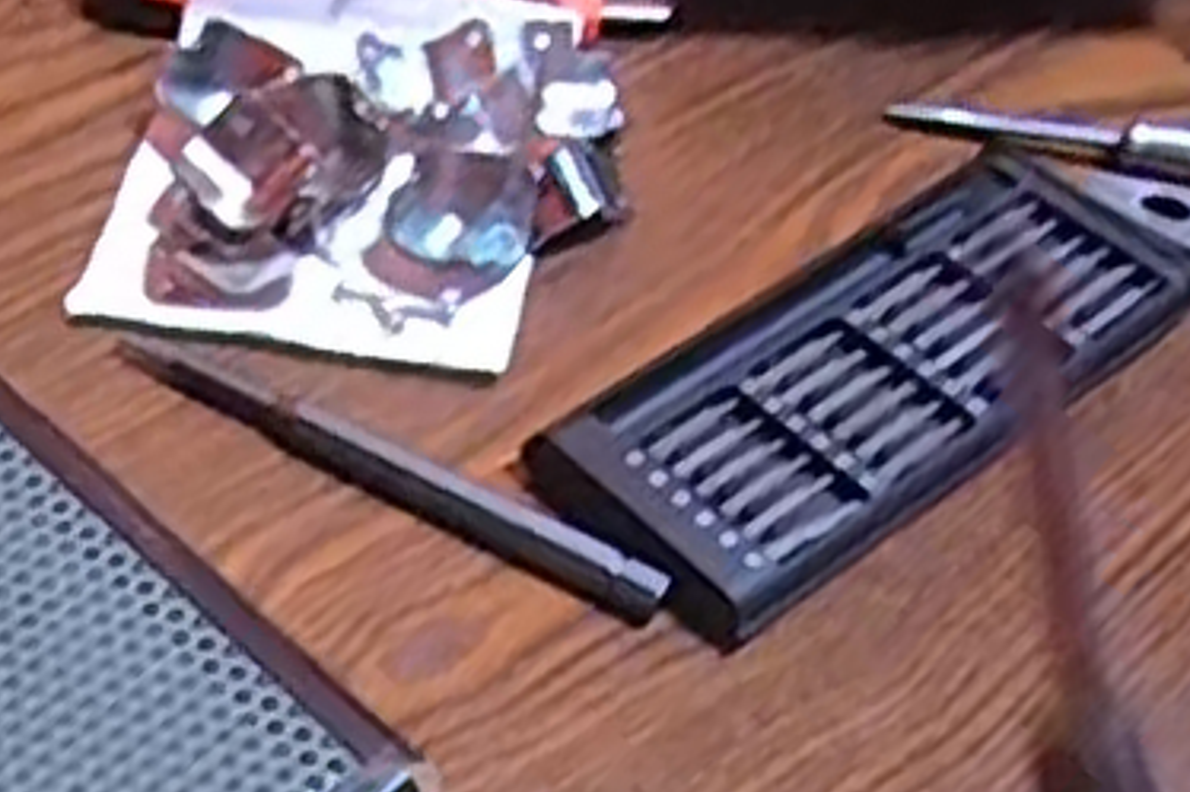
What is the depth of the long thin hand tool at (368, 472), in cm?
41.5
